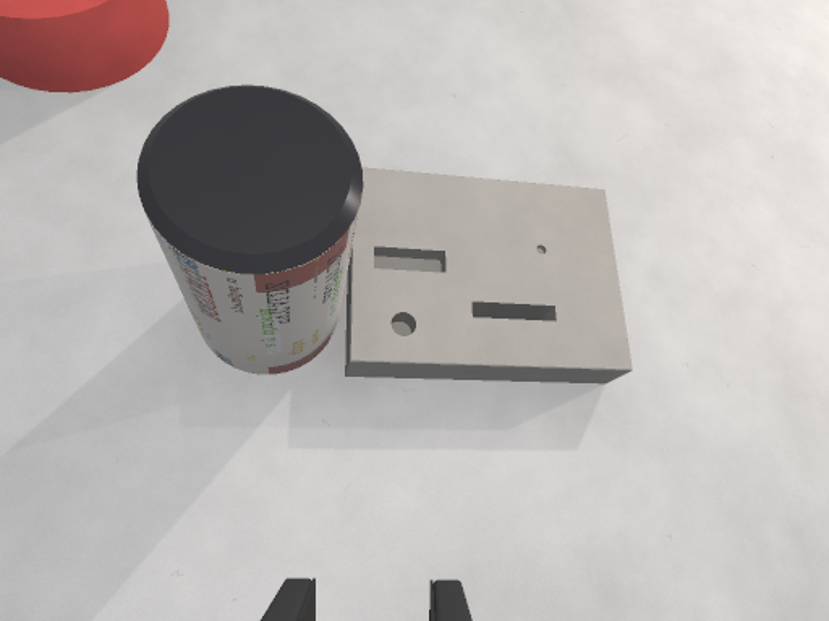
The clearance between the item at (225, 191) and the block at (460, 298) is 0.4 centimeters.
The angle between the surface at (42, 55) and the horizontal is 90 deg.
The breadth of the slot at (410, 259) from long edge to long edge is 1.2 centimeters.
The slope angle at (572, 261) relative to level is 0 deg.
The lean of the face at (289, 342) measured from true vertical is 0 deg.
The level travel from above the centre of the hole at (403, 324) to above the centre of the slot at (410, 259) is 3.3 centimeters.
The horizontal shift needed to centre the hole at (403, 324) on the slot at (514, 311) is 5.4 centimeters.
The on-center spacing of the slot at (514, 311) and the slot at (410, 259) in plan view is 5.5 centimeters.
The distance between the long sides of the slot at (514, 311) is 0.8 centimeters.
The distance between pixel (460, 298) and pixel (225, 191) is 13.5 centimeters.
